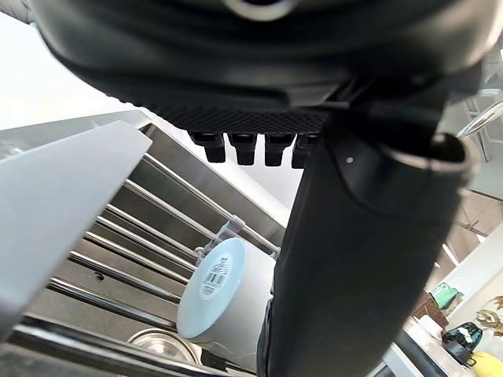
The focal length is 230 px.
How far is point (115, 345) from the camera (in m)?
0.083
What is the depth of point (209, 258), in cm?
20.8
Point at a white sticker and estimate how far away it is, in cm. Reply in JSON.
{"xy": [215, 276], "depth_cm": 18.3}
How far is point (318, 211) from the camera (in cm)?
5.5
